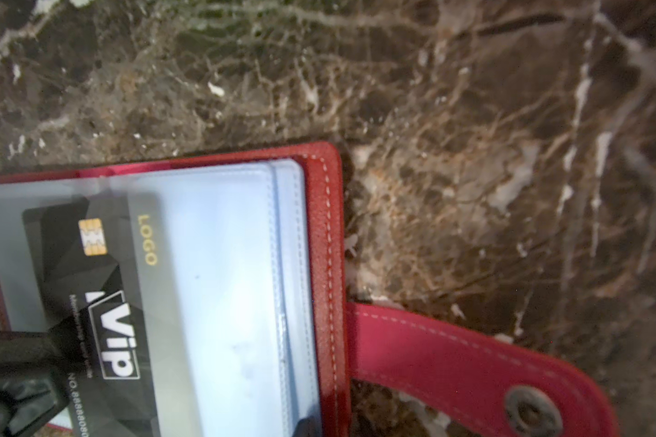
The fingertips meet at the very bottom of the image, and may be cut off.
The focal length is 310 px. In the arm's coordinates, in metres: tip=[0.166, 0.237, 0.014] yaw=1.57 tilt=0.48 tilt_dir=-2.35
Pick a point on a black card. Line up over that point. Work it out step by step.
Black card: at (80, 232)
Going straight down, the gripper lands at: (326, 434)
Offset right in the image ≈ -0.082 m
Offset up in the image ≈ 0.057 m
Image right, in the arm's axes = (cos(yaw), sin(yaw)) = (cos(1.57), sin(1.57)) = (0.001, 1.000)
Image up, in the arm's axes = (-sin(yaw), cos(yaw)) = (-1.000, 0.001)
Move = offset right × image right + offset up × image up = -0.082 × (0.001, 1.000) + 0.057 × (-1.000, 0.001) = (-0.057, -0.082) m
New position = tip + move = (0.166, 0.237) + (-0.057, -0.082) = (0.109, 0.155) m
Length of the move = √((-0.057)² + (-0.082)²) = 0.100 m
Lined up already (within 0.02 m)? 0.100 ≥ 0.02, so no
